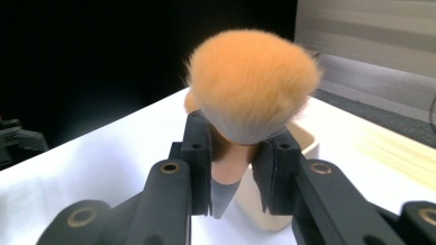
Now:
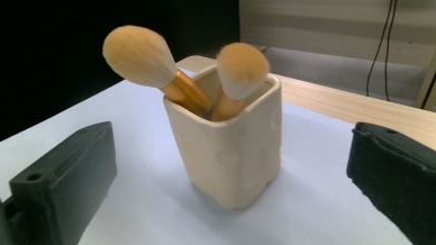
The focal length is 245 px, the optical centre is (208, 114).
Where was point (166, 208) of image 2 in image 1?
[213, 219]
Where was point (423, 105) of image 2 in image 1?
out of view
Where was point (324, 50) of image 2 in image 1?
[384, 62]
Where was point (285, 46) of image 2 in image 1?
[341, 54]
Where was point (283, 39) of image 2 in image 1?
[340, 47]
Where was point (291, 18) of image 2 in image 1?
[351, 26]
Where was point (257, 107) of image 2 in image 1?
hidden
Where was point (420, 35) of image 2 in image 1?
out of view
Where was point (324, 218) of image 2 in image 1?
out of view
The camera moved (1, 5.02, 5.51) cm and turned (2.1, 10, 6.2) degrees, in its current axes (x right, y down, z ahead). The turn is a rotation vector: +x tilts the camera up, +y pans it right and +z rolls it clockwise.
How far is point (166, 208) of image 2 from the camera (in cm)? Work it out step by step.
Match in image 1: (213, 219)
Lens distortion: small
Corrected for the turn = (213, 219) rotated by (-2.1, -10, -6.2) degrees = (182, 232)
Parallax in y = 232 - 208 = 24 px
Pixels from centre = 232 - 114 = 118 px
Depth = (focal length × move down - pixels from centre × move ahead) / parallax = (245 × 5.02 - 118 × 5.51) / 24 = (1229.9 - 650.18) / 24 = 579.72 / 24 = 24.2 cm
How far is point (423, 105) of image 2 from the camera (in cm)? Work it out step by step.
Match in image 1: out of view, so can't triangulate
Depth ≈ 121.0 cm
